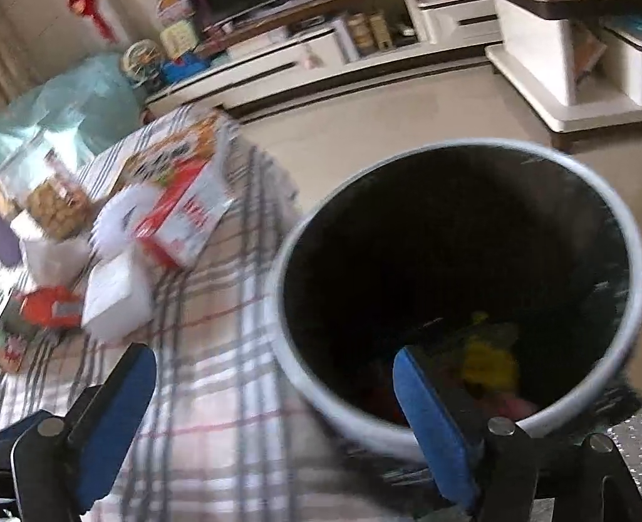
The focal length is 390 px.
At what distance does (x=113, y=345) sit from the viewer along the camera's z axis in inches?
10.44

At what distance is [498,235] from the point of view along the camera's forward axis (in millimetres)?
260

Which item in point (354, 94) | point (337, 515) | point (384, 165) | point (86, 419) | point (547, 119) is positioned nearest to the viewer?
point (86, 419)

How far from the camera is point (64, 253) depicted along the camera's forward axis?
0.349 meters

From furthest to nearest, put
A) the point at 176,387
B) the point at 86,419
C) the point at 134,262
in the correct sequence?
the point at 134,262
the point at 176,387
the point at 86,419

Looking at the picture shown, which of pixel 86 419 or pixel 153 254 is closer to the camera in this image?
pixel 86 419

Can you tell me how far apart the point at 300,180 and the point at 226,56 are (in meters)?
0.945

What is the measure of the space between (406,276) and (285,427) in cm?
15.7

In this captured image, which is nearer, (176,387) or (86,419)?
(86,419)

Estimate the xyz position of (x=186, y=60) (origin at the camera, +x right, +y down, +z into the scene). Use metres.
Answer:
(-0.693, -1.071, 1.767)

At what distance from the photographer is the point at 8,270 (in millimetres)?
497

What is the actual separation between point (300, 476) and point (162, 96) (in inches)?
84.10

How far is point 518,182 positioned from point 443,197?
0.056 meters

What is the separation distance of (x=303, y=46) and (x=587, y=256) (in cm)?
170.7

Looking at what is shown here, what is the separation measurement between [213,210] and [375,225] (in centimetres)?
13.7

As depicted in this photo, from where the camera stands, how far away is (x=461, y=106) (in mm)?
1286

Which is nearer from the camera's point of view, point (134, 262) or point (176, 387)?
point (176, 387)

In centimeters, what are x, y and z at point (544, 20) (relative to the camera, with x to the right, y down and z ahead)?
(62.8, -62.2, 75.9)

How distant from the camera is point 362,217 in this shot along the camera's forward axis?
0.260 m

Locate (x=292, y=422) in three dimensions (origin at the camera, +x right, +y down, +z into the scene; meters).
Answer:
(-0.012, 0.076, 0.171)

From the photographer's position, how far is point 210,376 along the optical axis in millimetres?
212

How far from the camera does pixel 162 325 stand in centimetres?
25.5

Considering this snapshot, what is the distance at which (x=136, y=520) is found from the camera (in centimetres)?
15.9
